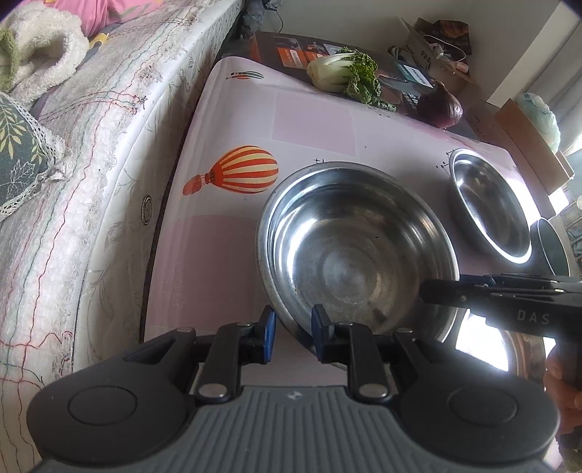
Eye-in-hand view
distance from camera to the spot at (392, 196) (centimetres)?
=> It's 20.2 centimetres away.
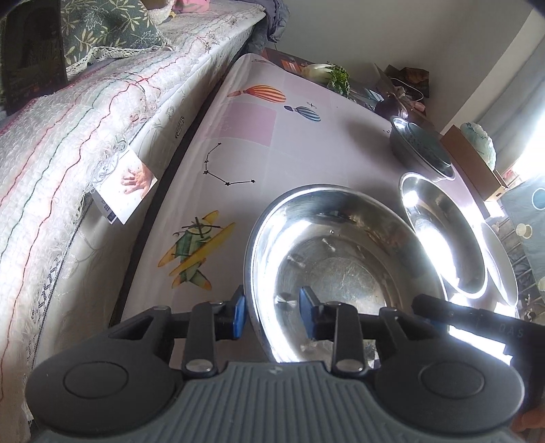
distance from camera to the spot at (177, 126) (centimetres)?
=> It's 43.2 centimetres away.
